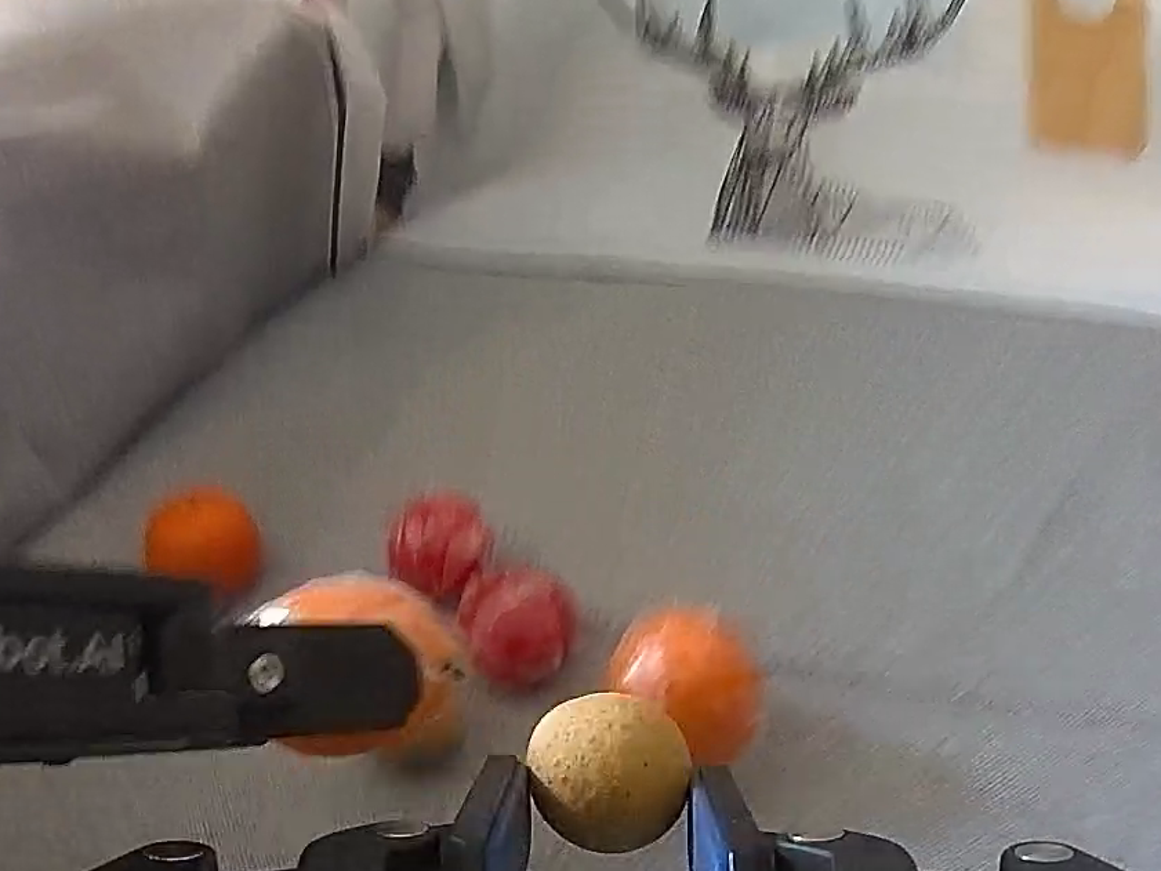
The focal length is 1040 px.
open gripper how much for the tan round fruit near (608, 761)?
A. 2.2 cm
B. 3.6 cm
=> A.
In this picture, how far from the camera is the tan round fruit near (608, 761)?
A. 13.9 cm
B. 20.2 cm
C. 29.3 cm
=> A.
